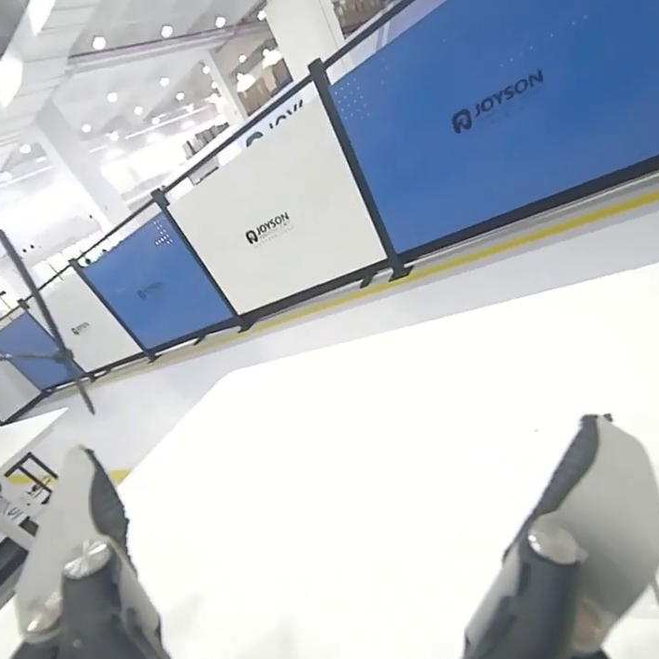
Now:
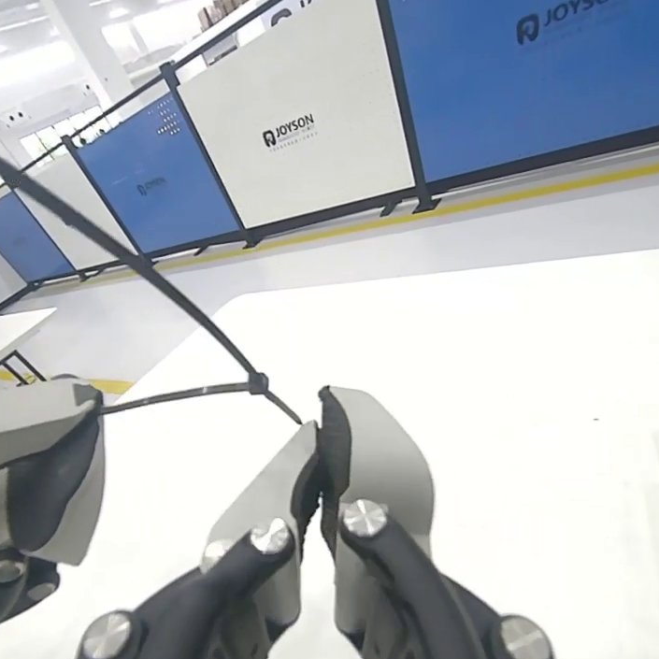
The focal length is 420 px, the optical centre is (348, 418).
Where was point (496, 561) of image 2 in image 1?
[461, 565]
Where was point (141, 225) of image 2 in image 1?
[143, 325]
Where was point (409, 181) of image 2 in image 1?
[382, 255]
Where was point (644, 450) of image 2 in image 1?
hidden
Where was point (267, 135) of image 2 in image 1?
[250, 234]
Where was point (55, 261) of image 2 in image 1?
[66, 367]
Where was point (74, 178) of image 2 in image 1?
[81, 292]
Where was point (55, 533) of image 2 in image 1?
moved
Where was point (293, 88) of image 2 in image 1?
[268, 193]
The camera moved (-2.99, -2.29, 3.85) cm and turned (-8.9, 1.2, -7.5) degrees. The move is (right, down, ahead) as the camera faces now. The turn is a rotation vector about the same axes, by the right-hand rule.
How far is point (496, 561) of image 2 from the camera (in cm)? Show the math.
Match in image 1: (461, 565)
Lens distortion: small
Without the rotation = (461, 565) rotated by (8.9, -1.2, 7.5) degrees = (432, 507)
Disparity in x = 432 - 496 = -64 px
Pixels from centre = 432 - 348 = 84 px
Depth = (focal length * move right - pixels from centre * move ahead) / disparity = (420 * (-2.99) - 84 * 3.85) / (-64) = (-1255.8 - 323.4) / (-64) = -1579.2 / (-64) = 24.7 cm
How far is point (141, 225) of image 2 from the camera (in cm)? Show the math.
Match in image 1: (143, 325)
Lens distortion: small
Without the rotation = (143, 325) rotated by (8.9, -1.2, 7.5) degrees = (140, 223)
Disparity in y = 223 - 225 = -2 px, too small to triangulate
Depth by eye ≈ 301.9 cm
